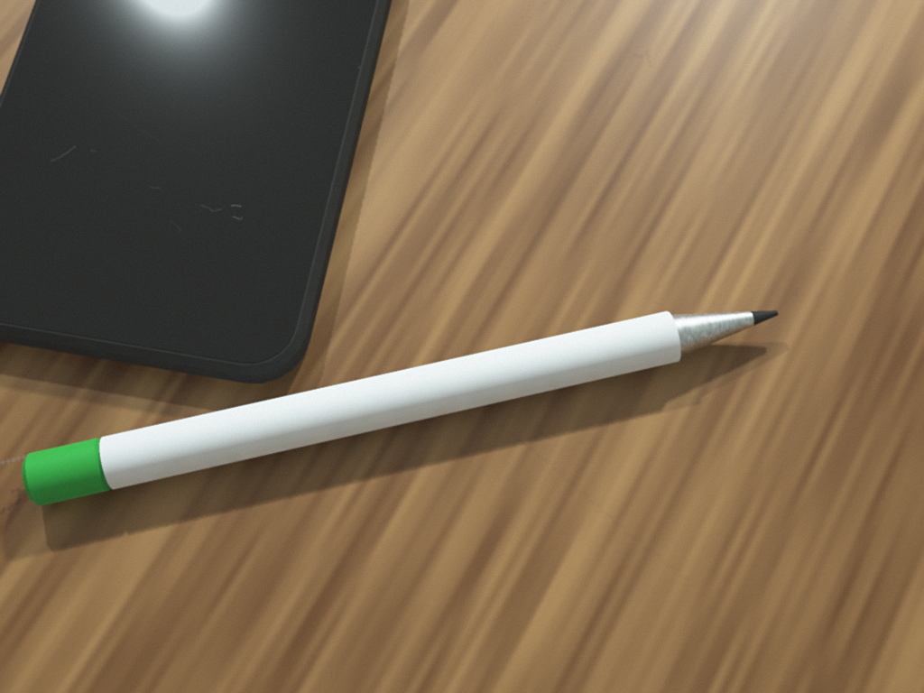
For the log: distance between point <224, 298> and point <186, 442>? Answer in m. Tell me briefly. The distance of point <224, 298> from point <186, 442> is about 0.030 metres.
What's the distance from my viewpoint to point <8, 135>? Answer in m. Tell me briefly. Measured from the camera, point <8, 135> is 0.237 metres away.
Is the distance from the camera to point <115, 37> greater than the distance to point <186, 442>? yes
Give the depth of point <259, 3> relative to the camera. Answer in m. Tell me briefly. The photo places point <259, 3> at a depth of 0.248 metres.
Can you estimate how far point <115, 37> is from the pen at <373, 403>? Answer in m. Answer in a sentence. Taking depth into account, the pen at <373, 403> and point <115, 37> are 0.101 metres apart.
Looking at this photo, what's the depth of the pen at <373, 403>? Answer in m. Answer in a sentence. The pen at <373, 403> appears at a camera distance of 0.215 metres.
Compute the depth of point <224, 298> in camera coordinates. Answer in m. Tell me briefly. The camera depth at point <224, 298> is 0.224 metres.
